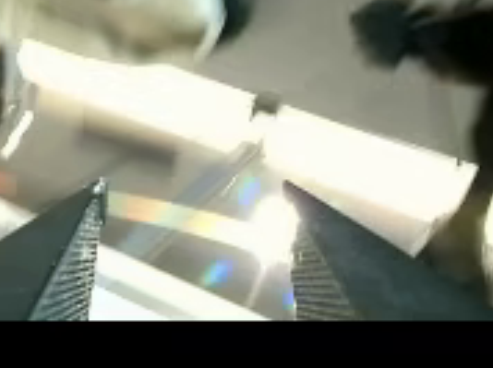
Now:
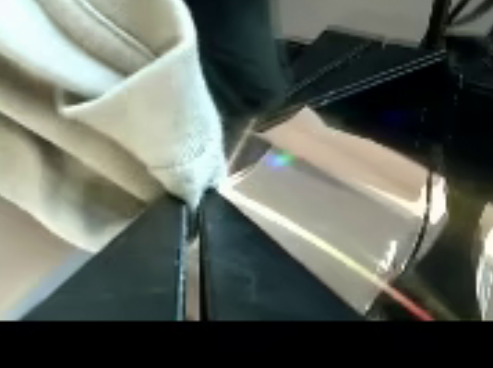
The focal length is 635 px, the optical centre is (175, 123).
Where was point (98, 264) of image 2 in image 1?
on the gripper
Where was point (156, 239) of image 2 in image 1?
on the gripper
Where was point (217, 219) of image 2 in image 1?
on the gripper
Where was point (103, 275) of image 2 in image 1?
on the gripper
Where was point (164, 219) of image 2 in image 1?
on the gripper
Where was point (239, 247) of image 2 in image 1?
on the gripper
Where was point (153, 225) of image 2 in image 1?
on the gripper
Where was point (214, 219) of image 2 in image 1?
on the gripper
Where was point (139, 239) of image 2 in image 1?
on the gripper
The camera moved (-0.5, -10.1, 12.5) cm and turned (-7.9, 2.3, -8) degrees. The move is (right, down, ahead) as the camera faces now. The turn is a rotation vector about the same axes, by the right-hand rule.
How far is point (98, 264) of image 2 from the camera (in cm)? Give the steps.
Same point in image 1: it moves with the camera, so can't triangulate
Depth: about 11.7 cm
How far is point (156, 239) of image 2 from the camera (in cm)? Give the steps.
Same point in image 1: it moves with the camera, so can't triangulate
Depth: about 12.8 cm
